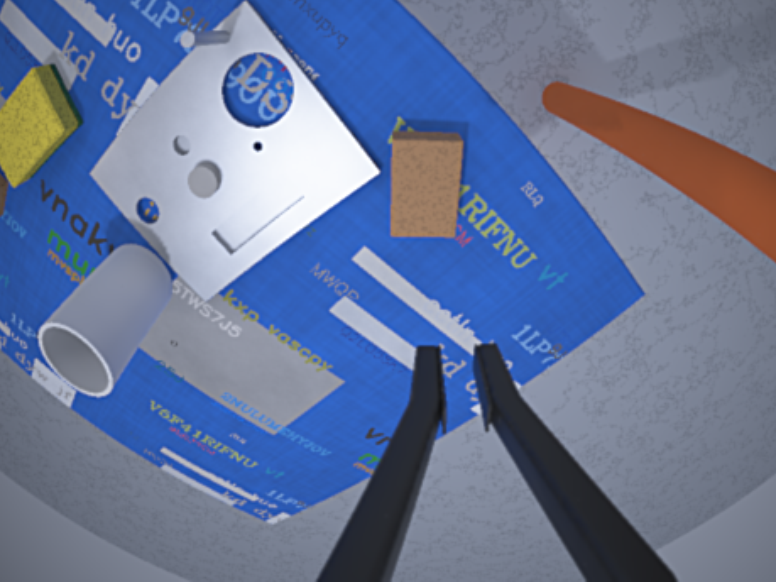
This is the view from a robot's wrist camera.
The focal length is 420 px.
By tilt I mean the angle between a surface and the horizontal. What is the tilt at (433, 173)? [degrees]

0°

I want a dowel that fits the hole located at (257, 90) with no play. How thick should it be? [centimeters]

5 cm

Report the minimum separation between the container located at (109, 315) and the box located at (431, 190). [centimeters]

18 cm

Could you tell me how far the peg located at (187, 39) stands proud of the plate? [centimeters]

5 cm

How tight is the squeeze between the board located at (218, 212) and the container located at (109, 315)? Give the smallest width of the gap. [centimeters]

1 cm

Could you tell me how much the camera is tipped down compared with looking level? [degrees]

56°

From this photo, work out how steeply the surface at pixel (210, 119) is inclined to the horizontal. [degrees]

0°

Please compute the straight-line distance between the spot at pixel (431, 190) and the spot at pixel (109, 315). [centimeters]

22 cm

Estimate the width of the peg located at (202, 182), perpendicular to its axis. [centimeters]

2 cm

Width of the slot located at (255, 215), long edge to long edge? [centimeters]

2 cm

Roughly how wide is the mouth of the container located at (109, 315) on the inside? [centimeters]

6 cm

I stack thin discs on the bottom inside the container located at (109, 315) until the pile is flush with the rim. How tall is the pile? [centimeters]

10 cm

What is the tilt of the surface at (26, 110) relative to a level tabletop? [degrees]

0°

